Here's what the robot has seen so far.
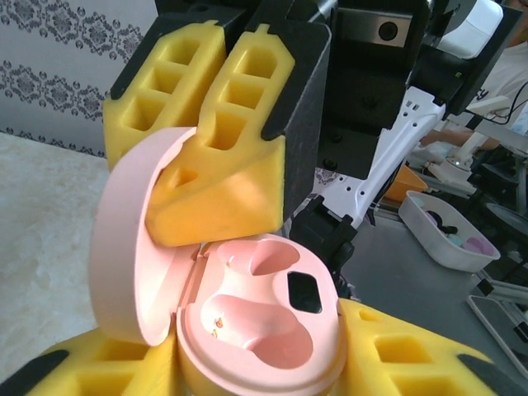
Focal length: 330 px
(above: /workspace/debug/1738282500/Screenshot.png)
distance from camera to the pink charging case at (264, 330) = 77mm
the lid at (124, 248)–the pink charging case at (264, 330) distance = 38mm
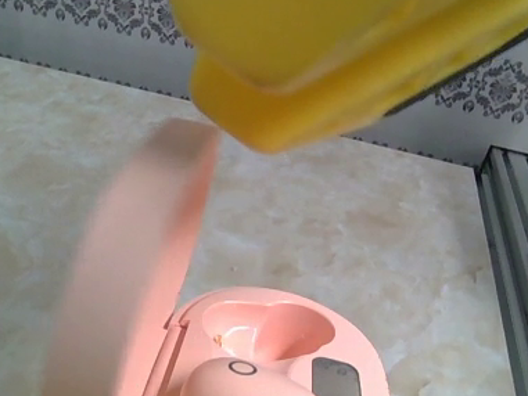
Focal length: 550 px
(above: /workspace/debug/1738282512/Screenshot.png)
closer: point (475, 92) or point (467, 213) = Point (467, 213)
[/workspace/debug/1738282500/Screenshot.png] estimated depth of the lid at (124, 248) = 60mm
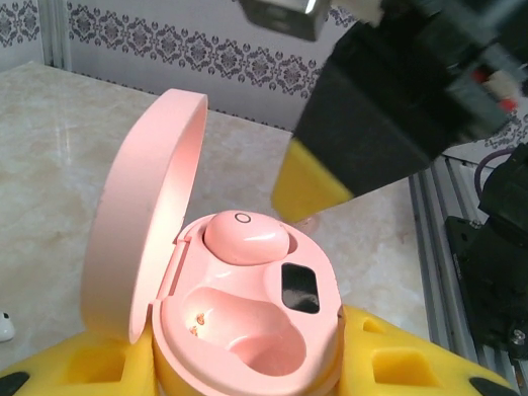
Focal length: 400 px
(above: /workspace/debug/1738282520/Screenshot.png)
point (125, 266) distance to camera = 68mm
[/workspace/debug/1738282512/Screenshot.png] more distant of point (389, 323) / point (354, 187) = Point (354, 187)
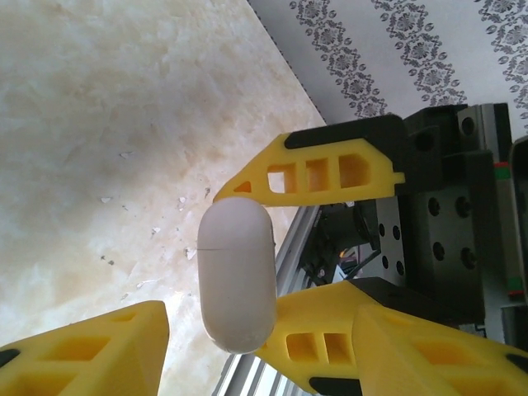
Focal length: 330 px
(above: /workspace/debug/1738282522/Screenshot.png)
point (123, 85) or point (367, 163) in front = Point (367, 163)
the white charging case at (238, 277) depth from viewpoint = 86mm
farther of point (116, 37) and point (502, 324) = Point (116, 37)
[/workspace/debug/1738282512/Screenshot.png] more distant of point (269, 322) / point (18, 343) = Point (18, 343)
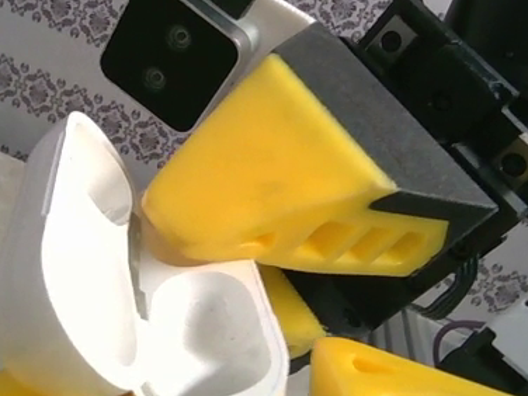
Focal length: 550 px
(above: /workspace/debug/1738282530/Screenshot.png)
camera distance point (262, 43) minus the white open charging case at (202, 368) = 100mm
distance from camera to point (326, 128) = 93mm
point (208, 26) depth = 170mm
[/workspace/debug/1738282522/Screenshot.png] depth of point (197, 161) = 380mm
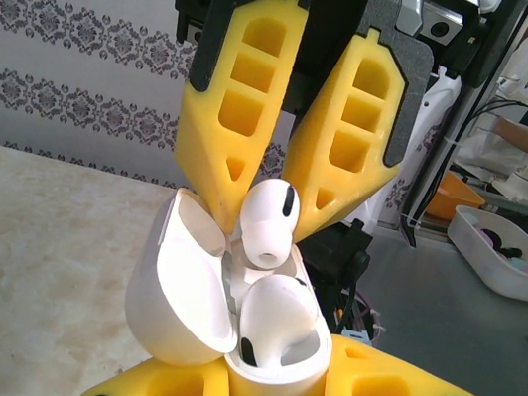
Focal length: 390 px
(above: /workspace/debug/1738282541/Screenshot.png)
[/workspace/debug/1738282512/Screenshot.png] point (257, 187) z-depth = 524mm
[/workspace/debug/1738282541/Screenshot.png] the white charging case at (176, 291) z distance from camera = 66mm
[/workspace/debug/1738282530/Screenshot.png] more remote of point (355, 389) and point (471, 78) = Point (471, 78)
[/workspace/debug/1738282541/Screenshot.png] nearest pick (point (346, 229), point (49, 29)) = Point (346, 229)
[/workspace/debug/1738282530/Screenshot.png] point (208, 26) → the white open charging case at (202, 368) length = 121mm
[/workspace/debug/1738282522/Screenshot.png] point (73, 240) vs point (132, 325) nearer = Point (132, 325)
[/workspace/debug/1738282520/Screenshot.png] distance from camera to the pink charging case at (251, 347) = 86mm
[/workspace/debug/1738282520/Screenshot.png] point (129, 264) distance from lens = 68mm
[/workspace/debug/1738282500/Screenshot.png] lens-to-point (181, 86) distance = 91mm
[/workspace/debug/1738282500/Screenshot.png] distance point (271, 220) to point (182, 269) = 28mm
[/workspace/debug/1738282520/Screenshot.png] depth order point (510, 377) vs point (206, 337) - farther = Point (510, 377)
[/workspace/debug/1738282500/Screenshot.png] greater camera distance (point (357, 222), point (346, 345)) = Point (357, 222)
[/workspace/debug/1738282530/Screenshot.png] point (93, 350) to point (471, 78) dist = 114mm
